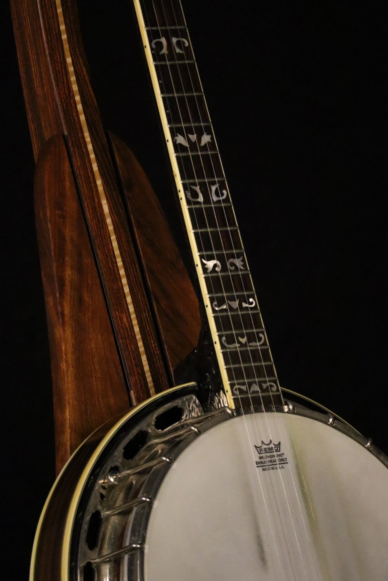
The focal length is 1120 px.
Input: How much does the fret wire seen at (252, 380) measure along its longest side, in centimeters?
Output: 4.8 cm
